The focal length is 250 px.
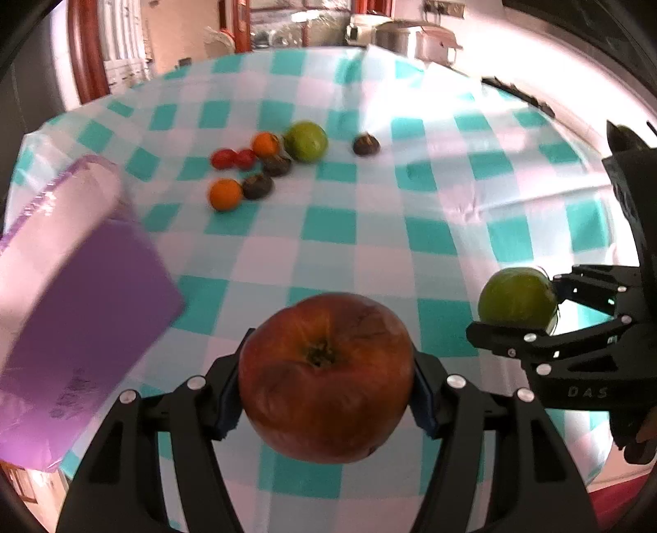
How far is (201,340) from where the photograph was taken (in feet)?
0.613

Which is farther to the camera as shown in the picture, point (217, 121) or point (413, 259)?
point (217, 121)

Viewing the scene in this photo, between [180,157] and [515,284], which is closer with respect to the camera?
[515,284]

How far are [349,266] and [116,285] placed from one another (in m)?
0.199

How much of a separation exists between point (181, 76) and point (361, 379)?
21.46 inches

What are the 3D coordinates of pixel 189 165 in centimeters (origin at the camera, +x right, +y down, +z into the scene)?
(-22.5, -17.2, 34.5)

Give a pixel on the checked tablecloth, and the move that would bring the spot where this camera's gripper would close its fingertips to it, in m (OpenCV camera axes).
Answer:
[369,254], offset (0.042, -0.050, 0.117)

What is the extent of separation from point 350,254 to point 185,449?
22.0 cm

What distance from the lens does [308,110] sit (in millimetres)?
358

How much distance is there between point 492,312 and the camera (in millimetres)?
132

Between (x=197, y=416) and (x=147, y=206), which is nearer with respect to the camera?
(x=197, y=416)

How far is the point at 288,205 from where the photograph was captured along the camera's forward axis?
290 mm

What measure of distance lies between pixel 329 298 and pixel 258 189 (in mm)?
240

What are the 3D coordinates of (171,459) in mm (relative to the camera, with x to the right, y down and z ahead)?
(-118, 144, 123)

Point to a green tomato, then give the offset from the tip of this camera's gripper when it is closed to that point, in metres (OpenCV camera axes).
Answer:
(307, 140), offset (-0.027, -0.213, 0.184)

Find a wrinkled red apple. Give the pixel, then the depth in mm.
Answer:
(326, 381), 62 mm

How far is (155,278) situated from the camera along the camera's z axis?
6.34 inches

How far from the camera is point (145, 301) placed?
0.517 feet

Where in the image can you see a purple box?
[78,295]

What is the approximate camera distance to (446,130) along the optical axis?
32.7 centimetres

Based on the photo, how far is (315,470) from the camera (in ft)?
0.435
